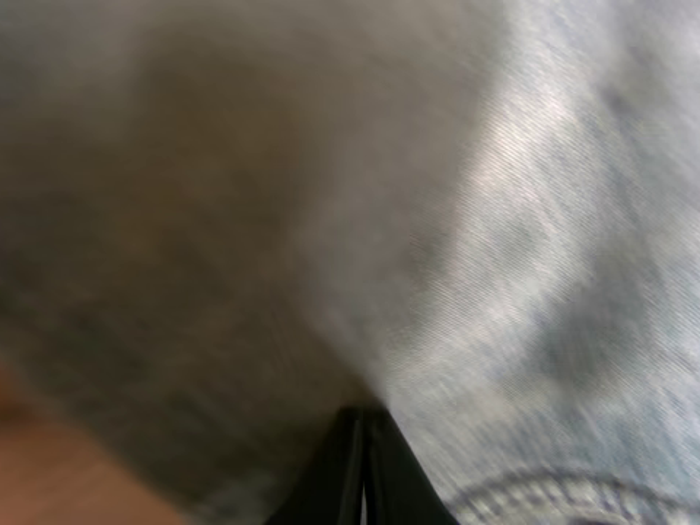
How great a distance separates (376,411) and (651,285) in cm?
5.9

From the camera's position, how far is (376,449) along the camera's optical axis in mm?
74

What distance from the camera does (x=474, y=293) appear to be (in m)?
0.088

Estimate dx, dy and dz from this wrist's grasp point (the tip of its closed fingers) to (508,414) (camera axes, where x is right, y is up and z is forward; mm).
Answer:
(31, 2, 2)

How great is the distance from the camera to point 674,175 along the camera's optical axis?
84 millimetres

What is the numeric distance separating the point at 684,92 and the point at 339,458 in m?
0.084

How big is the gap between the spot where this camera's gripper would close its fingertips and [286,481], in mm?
19

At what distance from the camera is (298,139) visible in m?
0.078

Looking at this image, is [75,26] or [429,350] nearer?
[75,26]

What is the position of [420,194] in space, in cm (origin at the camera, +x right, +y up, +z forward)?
(1.2, 1.2, 8.2)

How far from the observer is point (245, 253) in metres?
0.082

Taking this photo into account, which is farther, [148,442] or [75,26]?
[148,442]

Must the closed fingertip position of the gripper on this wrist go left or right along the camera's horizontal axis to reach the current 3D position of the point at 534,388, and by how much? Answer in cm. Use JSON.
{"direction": "right", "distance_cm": 3.5}

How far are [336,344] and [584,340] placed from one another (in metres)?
0.049

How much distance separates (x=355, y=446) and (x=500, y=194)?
50mm

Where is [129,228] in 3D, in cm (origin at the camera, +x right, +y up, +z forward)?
(-3.7, 0.6, 7.9)

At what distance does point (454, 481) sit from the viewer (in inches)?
3.96

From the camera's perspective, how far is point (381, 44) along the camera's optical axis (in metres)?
0.075

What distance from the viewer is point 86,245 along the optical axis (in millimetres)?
79

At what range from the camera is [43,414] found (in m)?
0.088

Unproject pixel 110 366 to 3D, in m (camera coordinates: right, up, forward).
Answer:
(-0.043, -0.019, 0.086)

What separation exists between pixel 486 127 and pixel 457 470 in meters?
0.070

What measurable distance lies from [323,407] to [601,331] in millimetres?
57
